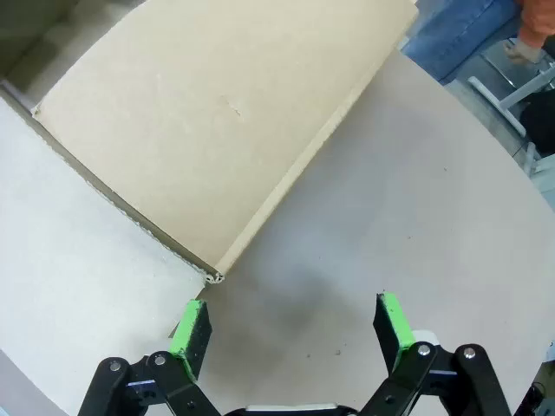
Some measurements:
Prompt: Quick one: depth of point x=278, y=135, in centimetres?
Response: ~15.4 centimetres

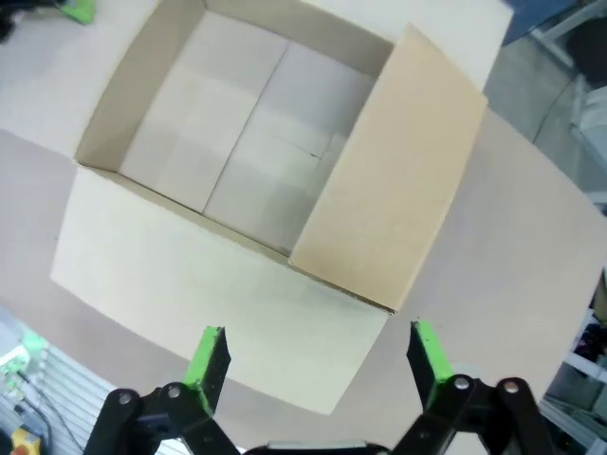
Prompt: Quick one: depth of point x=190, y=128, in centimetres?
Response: ~38.1 centimetres

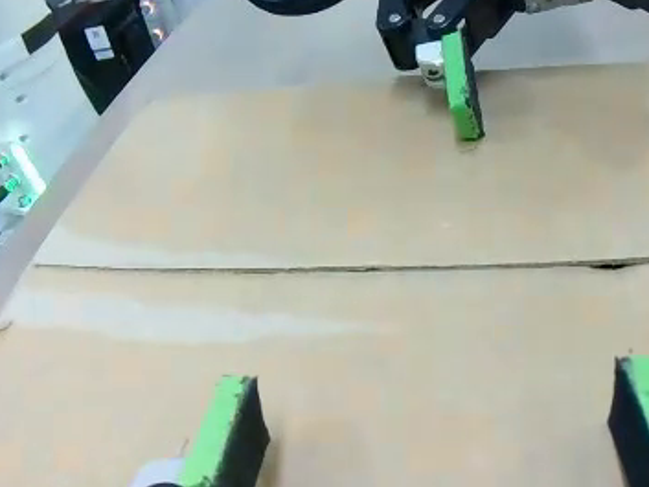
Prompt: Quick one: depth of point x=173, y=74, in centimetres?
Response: ~59.8 centimetres

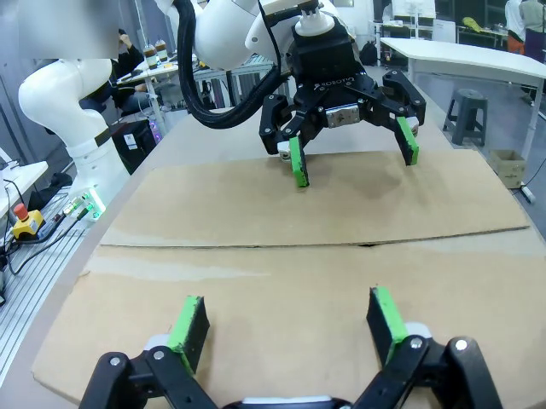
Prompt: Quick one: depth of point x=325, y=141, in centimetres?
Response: ~53.9 centimetres

